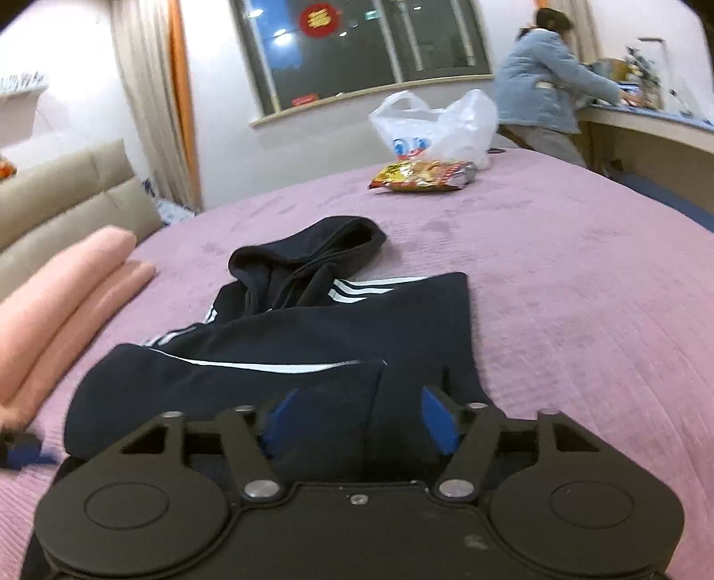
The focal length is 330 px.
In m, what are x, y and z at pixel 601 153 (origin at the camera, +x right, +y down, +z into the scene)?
(1.603, -1.066, 1.624)

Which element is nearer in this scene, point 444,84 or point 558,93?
point 558,93

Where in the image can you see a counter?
[646, 120]

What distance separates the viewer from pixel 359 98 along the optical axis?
1707 millimetres

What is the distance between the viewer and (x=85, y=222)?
102.3 cm

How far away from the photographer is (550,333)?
11.59 inches

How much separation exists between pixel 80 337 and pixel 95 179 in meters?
1.121

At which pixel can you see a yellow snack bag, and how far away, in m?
(419,174), 0.779 m

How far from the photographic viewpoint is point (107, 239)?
647mm

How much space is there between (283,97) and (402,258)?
1841 mm

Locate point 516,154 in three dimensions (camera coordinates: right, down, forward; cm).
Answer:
(56.8, -58.2, 103.9)

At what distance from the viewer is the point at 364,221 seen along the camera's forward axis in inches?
18.93

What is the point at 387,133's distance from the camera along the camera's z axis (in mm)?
1020

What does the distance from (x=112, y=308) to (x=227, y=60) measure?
1.816 m

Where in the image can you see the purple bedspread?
[580, 290]

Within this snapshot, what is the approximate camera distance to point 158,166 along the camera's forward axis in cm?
171.9

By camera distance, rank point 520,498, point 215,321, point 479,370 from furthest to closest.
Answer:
point 215,321
point 479,370
point 520,498

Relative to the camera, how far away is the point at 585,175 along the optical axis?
722mm

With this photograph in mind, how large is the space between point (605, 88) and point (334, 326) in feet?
5.100

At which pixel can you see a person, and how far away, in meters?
(541, 84), 1.042 meters

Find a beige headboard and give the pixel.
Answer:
(67, 196)

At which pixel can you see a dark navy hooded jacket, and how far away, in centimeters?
(312, 330), 36.9 centimeters
